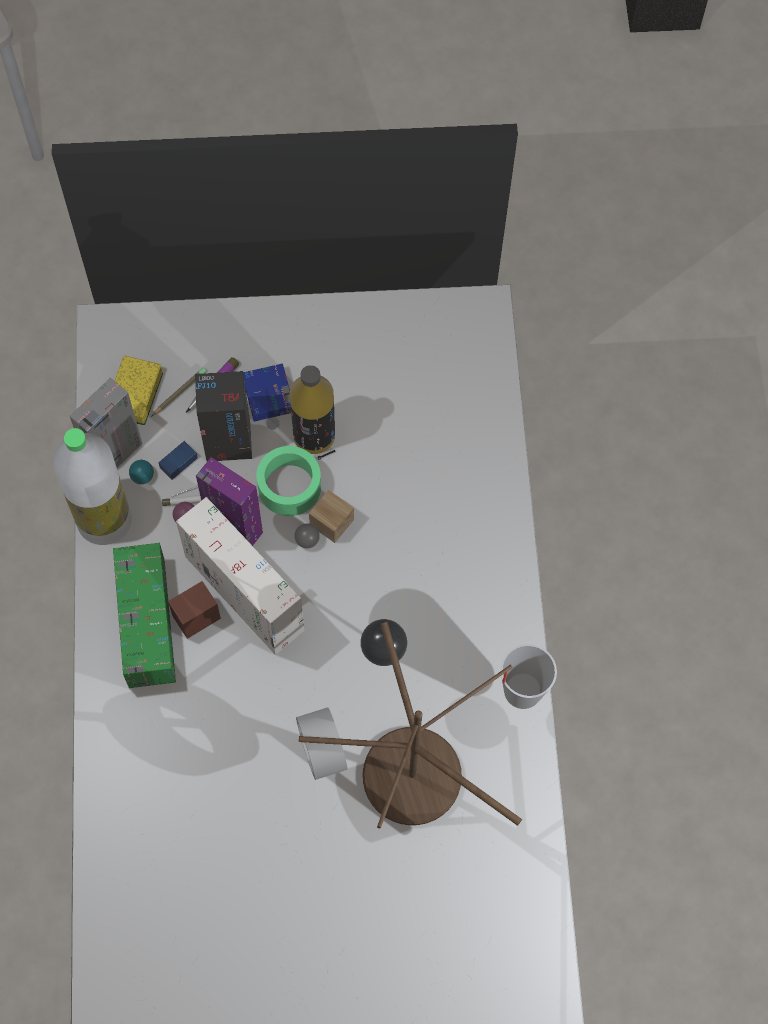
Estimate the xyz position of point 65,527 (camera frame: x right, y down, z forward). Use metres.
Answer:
(-0.684, 0.033, 3.785)

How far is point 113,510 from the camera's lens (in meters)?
2.69

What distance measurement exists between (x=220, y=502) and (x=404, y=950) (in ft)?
2.35

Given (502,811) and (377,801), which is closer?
(502,811)

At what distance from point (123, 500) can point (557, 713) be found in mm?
1270

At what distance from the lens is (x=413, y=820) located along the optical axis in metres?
2.62

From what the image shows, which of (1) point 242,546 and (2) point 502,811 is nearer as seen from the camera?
(2) point 502,811

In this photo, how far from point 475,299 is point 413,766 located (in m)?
0.84

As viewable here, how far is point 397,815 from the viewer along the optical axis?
2.62 meters

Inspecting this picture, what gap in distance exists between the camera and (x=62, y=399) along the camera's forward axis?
3901 millimetres

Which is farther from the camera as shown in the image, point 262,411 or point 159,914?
point 262,411

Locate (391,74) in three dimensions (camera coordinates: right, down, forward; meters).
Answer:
(0.018, -1.052, 4.239)

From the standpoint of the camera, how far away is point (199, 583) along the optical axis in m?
2.70

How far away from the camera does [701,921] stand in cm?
348.1

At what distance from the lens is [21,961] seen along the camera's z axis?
3438mm

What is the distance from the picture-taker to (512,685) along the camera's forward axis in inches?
102.61

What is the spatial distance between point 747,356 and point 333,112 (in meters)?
1.14
